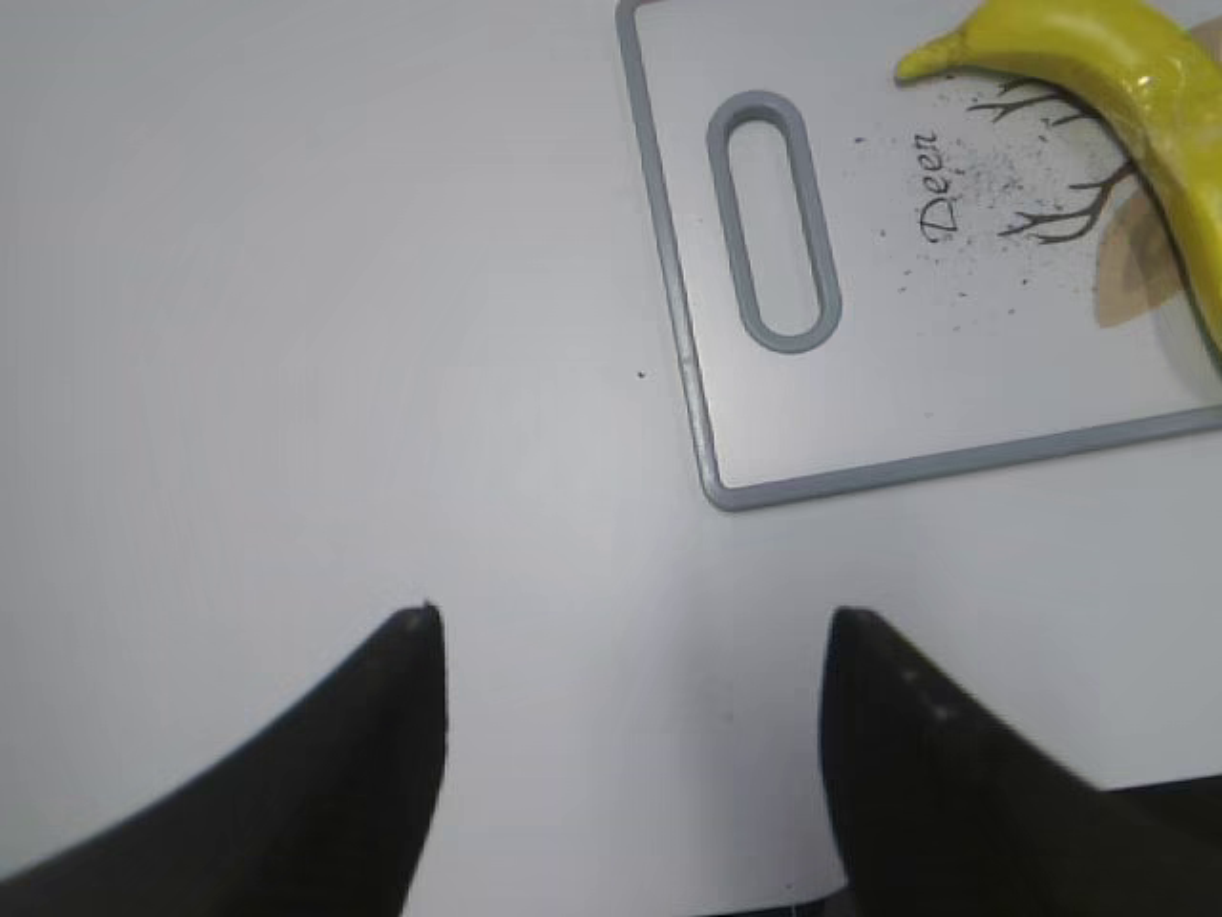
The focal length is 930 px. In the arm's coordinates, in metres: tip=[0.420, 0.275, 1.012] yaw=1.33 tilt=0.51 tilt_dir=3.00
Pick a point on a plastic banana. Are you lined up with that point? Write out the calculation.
Plastic banana: at (1114, 52)
Spot straight below the gripper: (657, 610)
Offset right in the picture ≈ 0.166 m
Offset up in the picture ≈ 0.204 m
Picture right, in the arm's axes = (cos(yaw), sin(yaw)) = (cos(1.33), sin(1.33)) = (0.238, 0.971)
Picture up, in the arm's axes = (-sin(yaw), cos(yaw)) = (-0.971, 0.238)
Move = offset right · picture right + offset up · picture up = 0.166 · (0.238, 0.971) + 0.204 · (-0.971, 0.238) = (-0.159, 0.210) m
New position = tip + move = (0.420, 0.275) + (-0.159, 0.210) = (0.261, 0.485) m
Length of the move = √((-0.159)² + 0.210²) = 0.263 m
Lined up (within 0.02 m)? 0.263 ≥ 0.02, so no
